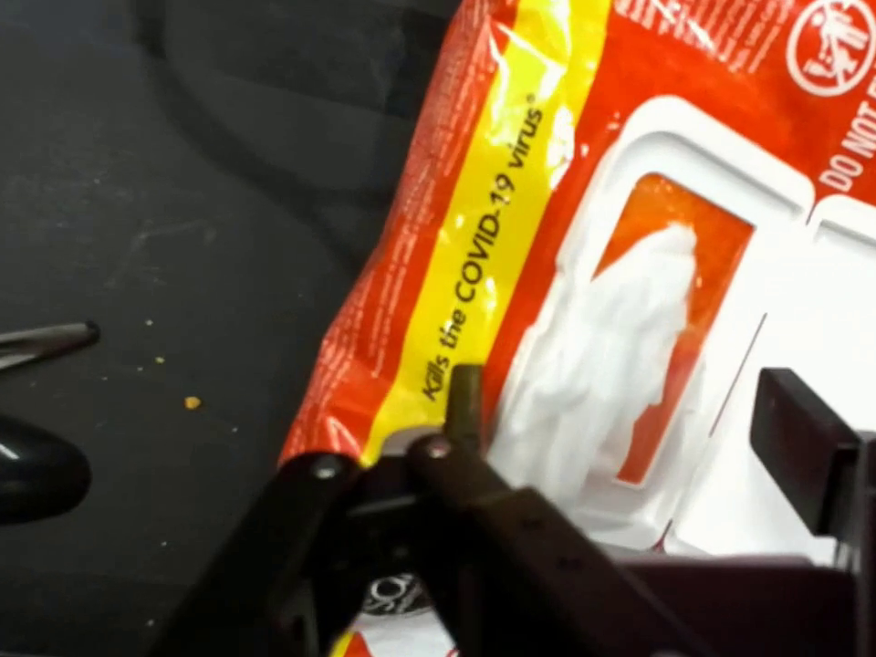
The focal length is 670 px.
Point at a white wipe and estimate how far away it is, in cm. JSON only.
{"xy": [589, 370], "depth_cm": 16.0}
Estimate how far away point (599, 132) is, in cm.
15.6
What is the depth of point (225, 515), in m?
0.216
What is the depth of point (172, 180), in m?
0.195
